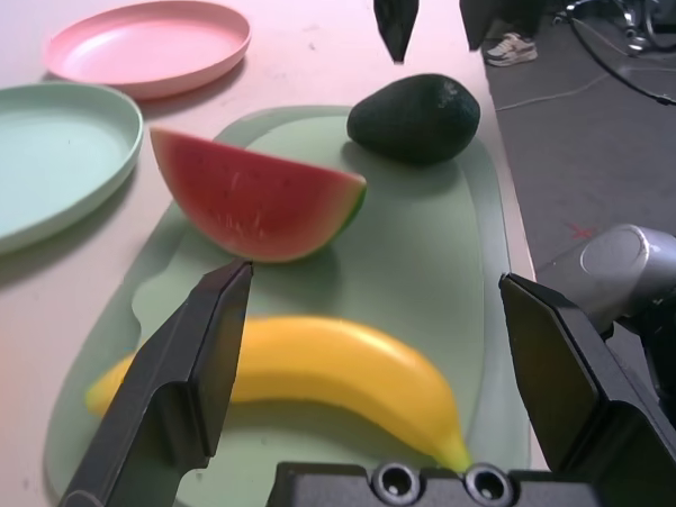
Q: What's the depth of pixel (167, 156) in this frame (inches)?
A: 9.6
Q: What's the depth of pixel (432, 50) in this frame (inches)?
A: 18.2
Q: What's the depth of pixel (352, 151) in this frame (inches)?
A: 13.4
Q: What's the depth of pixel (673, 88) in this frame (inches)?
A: 73.5
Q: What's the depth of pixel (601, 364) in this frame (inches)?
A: 3.3
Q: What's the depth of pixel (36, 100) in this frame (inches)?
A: 14.4
